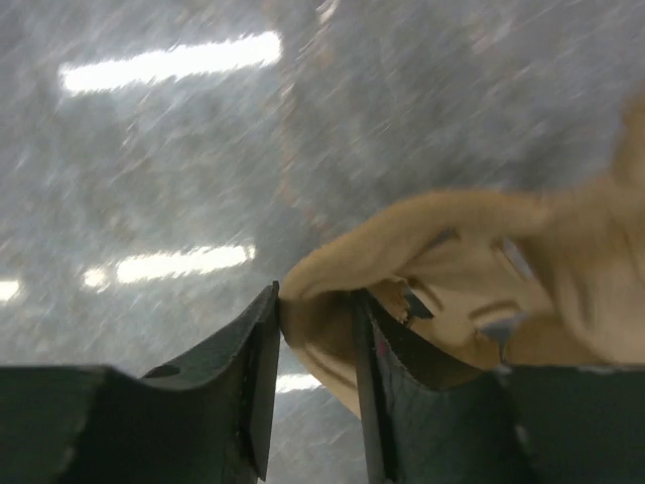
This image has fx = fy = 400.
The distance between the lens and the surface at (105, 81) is 0.14 metres.
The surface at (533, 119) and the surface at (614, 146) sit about 0.03 metres from each other.
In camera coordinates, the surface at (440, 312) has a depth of 0.16 metres.
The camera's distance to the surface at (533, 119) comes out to 0.15 metres.
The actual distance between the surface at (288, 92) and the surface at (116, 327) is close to 0.12 metres.
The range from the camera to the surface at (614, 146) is 0.15 metres.
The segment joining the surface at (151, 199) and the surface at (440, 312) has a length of 0.12 metres.
